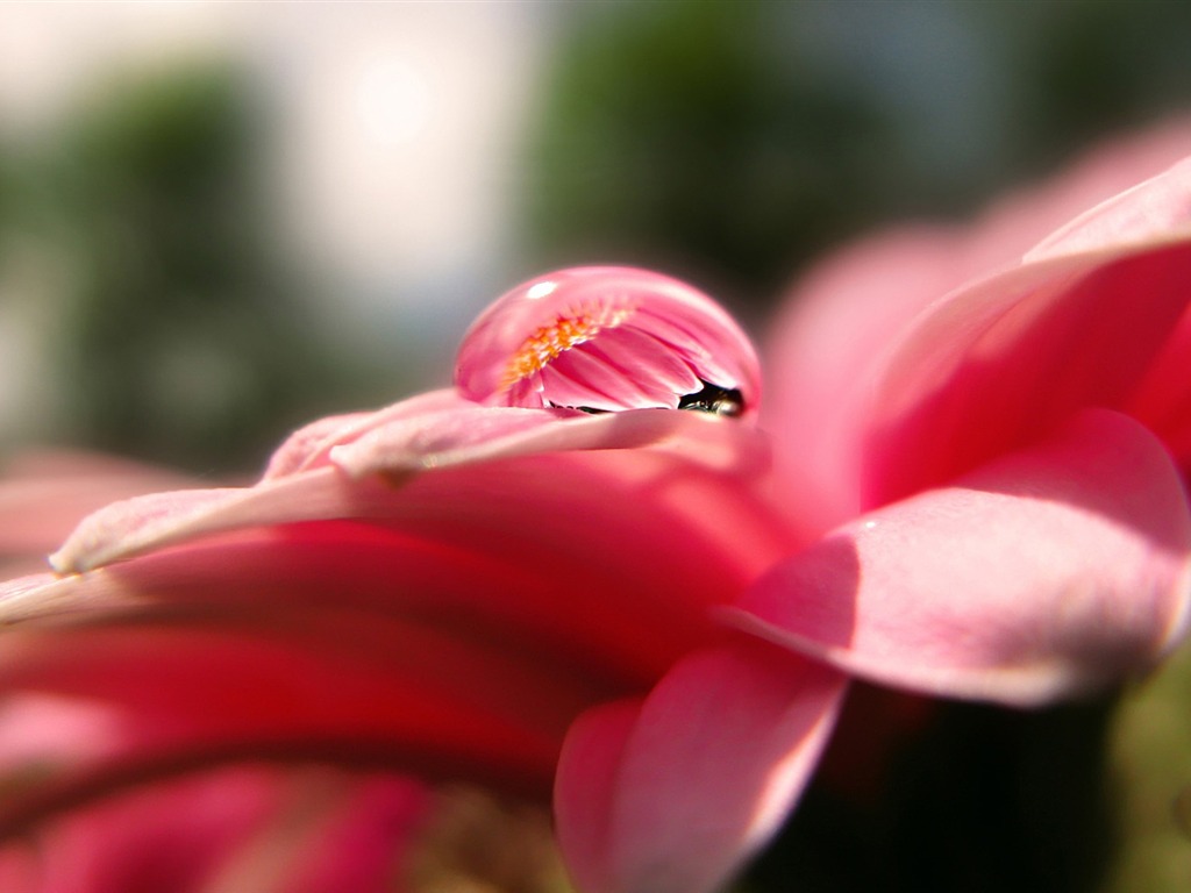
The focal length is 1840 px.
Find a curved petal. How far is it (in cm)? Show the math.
Position in the image: (432, 450)
Edge pixels: (62, 545), (747, 427)
Size in pixels = √((747 - 62)² + (545 - 427)²) = 695 px
Physical size ≈ 1.2 cm
Depth = focal length × physical size / size in pixels = 1840 × 1.2 / 695 = 3.2 cm
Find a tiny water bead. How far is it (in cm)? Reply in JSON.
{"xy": [610, 348], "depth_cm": 4.3}
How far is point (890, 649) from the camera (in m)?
0.03
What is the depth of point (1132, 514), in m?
0.03
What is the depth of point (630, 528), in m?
0.04
